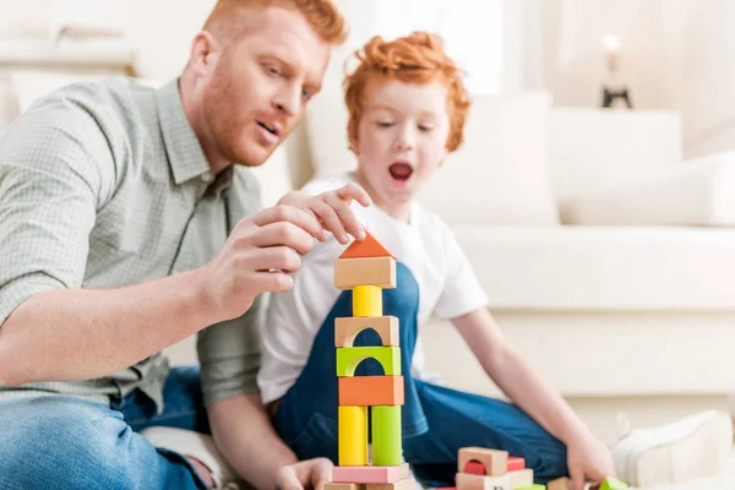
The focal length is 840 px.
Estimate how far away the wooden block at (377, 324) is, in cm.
79.6
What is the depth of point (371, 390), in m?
0.79
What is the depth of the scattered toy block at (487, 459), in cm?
105.5
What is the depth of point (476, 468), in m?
1.06
